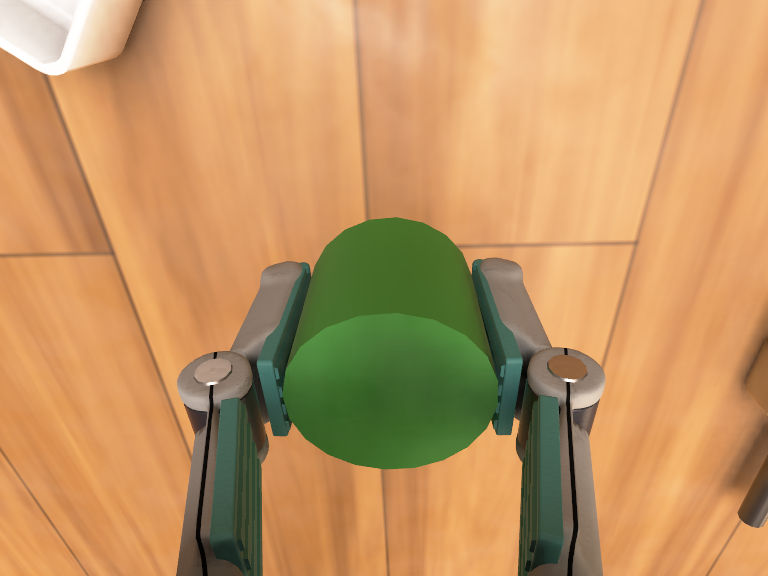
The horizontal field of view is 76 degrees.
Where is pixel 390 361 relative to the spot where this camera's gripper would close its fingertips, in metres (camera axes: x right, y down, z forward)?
(-0.001, 0.006, -0.033)

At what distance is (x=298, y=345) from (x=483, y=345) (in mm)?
39

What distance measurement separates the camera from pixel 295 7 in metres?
0.201

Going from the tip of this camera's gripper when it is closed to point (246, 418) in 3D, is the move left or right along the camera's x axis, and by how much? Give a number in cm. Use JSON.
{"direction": "left", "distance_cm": 2.9}

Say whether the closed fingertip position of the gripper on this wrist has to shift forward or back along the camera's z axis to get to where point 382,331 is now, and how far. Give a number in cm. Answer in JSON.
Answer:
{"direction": "back", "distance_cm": 3.8}

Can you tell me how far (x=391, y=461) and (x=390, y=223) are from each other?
61mm

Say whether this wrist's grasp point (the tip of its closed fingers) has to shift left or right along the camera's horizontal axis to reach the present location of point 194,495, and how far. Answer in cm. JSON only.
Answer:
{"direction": "left", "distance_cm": 3.5}

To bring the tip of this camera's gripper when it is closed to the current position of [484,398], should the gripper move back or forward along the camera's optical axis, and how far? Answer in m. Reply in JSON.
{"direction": "back", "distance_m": 0.028}

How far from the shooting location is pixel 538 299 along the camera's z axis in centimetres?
27.6

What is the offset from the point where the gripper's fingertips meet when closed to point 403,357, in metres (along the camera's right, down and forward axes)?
(0.002, 0.005, -0.034)

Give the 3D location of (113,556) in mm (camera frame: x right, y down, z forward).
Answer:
(-241, 239, 436)

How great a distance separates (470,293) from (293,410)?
0.165 ft

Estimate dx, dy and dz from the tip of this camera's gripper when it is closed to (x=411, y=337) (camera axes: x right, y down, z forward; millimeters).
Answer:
(4, 1, -37)

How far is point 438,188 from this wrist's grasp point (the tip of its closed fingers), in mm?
124

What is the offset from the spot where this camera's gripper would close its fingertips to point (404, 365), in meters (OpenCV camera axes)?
(0.002, 0.007, -0.033)

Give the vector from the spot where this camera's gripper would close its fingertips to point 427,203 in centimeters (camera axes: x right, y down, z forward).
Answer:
(2.0, -5.2, 11.0)

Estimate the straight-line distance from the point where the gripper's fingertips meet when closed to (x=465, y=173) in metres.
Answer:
0.126

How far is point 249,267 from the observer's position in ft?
0.884

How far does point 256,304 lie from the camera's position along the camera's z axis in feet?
0.409

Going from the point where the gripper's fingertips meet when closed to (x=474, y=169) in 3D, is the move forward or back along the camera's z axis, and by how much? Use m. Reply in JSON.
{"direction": "forward", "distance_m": 0.100}
